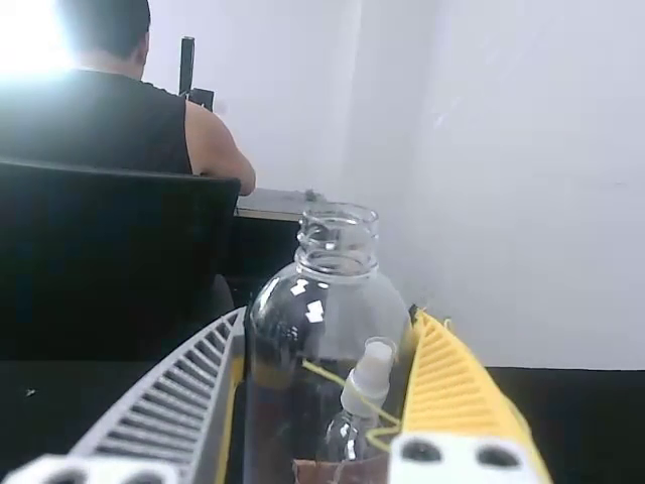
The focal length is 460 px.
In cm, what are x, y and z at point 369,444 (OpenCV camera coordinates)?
(1.4, 5.1, 11.3)

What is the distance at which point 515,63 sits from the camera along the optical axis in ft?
4.050

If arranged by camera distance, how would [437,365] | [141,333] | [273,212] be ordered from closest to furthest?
[437,365] → [141,333] → [273,212]

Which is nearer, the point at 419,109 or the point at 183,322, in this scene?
the point at 183,322

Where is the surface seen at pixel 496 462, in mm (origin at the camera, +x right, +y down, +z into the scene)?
(31, 38, 77)

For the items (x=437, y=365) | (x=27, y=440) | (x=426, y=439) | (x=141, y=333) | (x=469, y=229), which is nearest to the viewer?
(x=426, y=439)

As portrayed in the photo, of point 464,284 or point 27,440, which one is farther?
point 464,284

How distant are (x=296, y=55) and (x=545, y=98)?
4.207 ft

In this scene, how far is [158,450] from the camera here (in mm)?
81

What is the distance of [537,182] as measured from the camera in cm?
110.3

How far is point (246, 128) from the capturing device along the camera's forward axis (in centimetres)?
218.8

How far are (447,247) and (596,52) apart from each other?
0.663m

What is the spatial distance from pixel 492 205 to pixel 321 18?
4.268 ft

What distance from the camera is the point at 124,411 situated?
8.6 cm

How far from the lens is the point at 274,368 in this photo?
11.5 cm

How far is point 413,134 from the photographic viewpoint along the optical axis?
1718mm

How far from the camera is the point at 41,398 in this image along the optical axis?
1.345ft

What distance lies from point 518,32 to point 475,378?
137.4 centimetres

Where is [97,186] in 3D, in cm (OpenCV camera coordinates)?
(-27.7, -6.6, 59.7)

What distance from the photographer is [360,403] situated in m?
0.111

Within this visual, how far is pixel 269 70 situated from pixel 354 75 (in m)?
0.421

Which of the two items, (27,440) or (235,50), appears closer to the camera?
(27,440)

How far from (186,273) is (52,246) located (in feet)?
0.606
